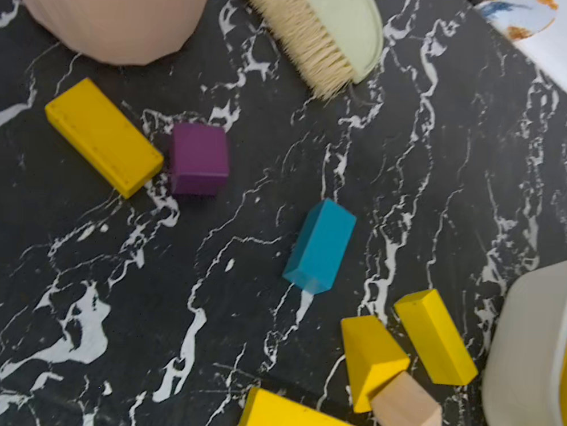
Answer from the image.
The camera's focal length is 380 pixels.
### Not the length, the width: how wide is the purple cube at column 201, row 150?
The real width of the purple cube at column 201, row 150 is roughly 31 millimeters.

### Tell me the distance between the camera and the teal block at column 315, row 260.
The camera is separated from the teal block at column 315, row 260 by 231 millimeters.

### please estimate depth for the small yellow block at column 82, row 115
The camera sees the small yellow block at column 82, row 115 at a depth of 211 millimeters.

